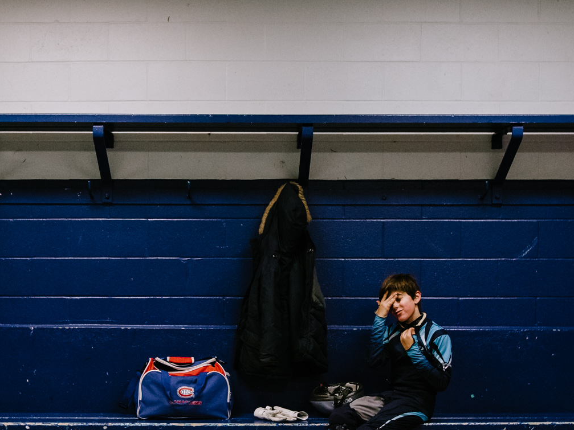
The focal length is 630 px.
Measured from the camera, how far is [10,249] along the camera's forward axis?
352cm

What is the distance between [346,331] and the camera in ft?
11.9

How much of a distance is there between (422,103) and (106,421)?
2569 mm

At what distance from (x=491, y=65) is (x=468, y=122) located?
1.86ft

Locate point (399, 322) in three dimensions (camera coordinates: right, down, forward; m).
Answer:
(0.58, 0.57, 3.42)

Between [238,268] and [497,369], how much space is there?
1574mm

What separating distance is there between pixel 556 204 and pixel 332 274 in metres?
1.37

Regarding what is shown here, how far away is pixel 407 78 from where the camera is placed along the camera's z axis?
3.96m

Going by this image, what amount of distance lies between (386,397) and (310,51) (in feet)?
6.65

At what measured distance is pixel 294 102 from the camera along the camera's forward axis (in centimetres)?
385

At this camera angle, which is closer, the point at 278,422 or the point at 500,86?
the point at 278,422

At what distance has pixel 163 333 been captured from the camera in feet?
11.5

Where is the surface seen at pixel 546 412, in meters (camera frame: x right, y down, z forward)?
(1.45, 1.13, 3.79)

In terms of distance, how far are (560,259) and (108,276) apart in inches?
104

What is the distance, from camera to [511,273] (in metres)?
3.91

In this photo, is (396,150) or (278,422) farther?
(396,150)

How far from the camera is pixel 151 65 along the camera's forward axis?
3.74 meters

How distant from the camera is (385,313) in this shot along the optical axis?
134 inches

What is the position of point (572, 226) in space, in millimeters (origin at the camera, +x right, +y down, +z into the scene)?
(1632, 85, 4001)

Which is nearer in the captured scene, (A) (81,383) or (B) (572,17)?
(A) (81,383)

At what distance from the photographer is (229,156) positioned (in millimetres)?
3735
